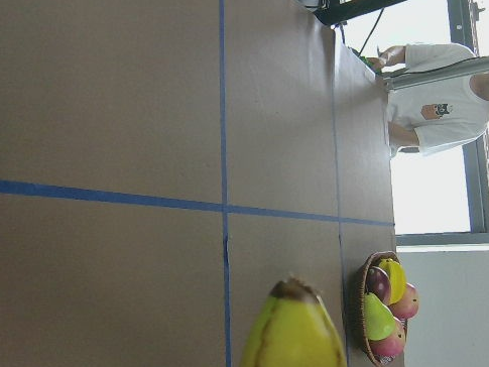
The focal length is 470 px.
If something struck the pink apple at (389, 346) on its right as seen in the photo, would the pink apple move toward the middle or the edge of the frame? the middle
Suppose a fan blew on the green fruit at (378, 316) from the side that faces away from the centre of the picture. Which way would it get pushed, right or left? left
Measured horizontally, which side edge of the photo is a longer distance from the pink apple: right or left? left
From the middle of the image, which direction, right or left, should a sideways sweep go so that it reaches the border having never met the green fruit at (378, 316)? left
